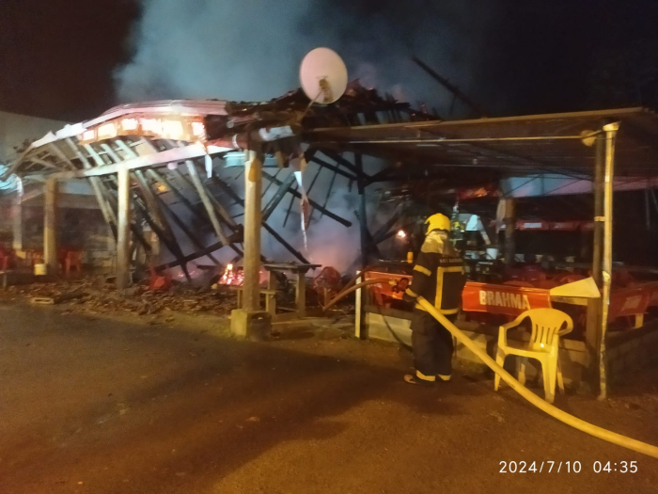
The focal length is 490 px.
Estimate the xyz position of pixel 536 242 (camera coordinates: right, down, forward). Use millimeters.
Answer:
(5467, -124, 12984)

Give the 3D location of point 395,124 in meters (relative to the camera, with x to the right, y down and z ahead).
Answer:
(0.81, -1.49, 6.00)

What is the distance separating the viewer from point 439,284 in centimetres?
558

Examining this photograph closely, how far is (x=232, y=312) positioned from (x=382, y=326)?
7.92ft

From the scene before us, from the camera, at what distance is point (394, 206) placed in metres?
12.4

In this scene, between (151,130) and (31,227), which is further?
(31,227)

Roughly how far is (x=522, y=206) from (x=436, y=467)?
9.77 meters

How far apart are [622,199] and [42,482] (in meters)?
13.1

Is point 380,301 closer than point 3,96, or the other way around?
point 380,301

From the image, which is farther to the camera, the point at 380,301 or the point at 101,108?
the point at 101,108

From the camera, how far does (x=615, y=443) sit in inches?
164

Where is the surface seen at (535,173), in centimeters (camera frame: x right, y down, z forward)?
(451, -160, 1076)

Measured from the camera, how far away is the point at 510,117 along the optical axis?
507 centimetres

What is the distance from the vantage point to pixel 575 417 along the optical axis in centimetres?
465

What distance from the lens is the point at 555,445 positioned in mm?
4191

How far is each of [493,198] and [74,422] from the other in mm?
9544

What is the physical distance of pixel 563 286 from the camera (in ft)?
17.7

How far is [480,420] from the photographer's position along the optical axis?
15.4 ft

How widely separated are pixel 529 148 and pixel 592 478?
4.47 m

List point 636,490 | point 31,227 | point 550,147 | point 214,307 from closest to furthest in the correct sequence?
point 636,490 → point 550,147 → point 214,307 → point 31,227

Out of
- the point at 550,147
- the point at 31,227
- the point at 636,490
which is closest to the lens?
the point at 636,490

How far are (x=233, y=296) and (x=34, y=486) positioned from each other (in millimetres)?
7703

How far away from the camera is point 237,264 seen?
12.1 metres
